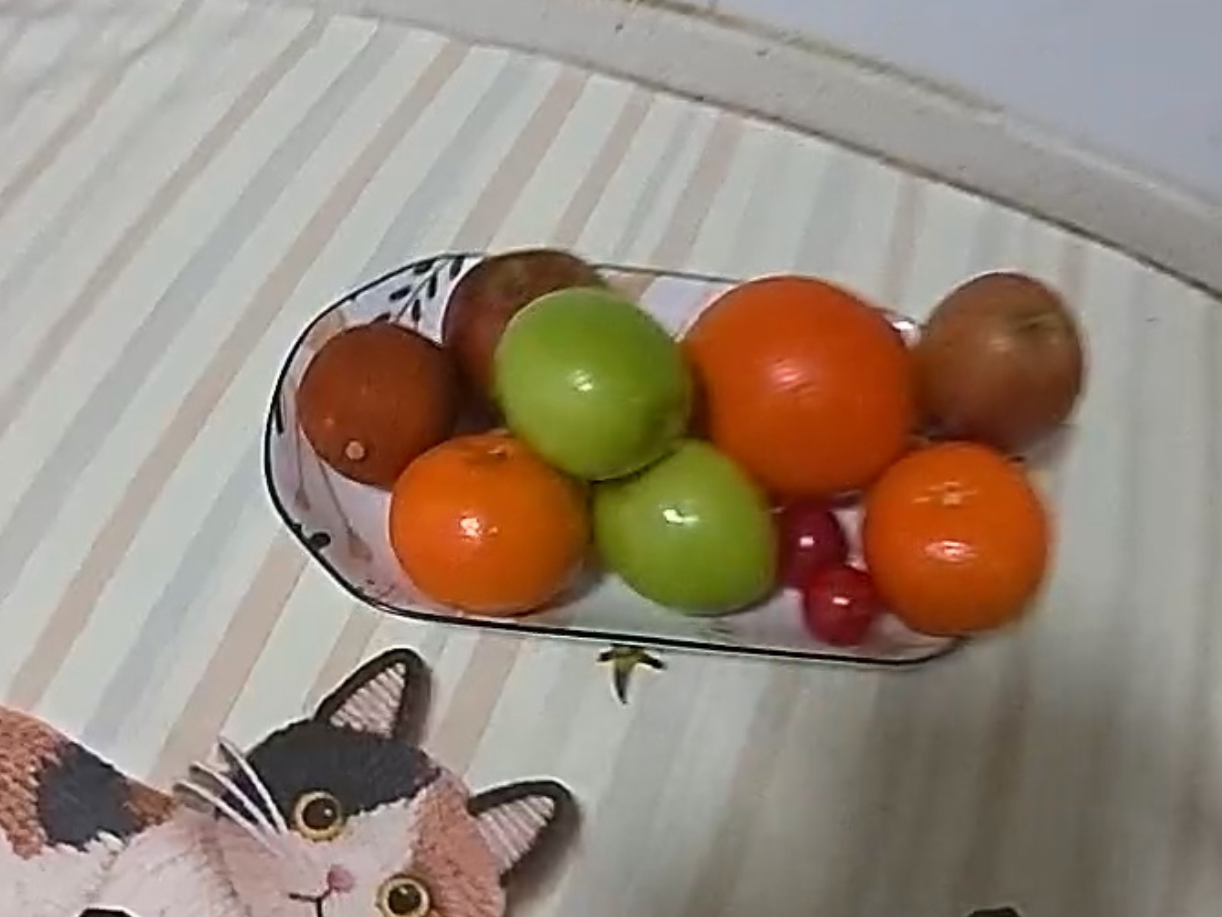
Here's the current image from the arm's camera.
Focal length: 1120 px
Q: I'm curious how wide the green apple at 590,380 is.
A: The green apple at 590,380 measures 59 mm across.
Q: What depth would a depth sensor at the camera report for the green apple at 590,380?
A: The distance from the camera to the green apple at 590,380 is 316 mm.
